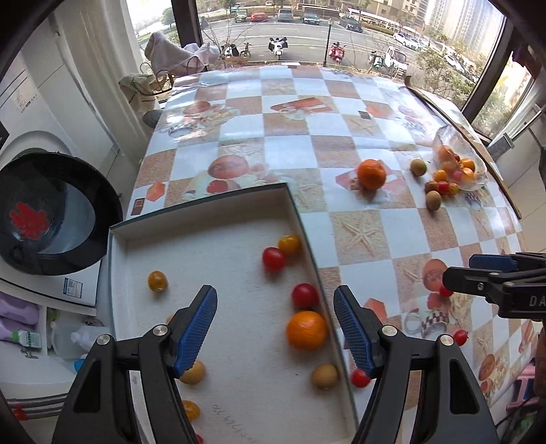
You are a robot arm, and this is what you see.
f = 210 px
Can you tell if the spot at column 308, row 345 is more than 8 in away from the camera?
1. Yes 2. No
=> 2. No
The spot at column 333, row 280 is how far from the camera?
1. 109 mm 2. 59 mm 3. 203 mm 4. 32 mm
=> 3. 203 mm
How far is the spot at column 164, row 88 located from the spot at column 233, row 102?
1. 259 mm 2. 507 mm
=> 2. 507 mm
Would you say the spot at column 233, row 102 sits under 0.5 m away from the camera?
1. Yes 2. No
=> 1. Yes
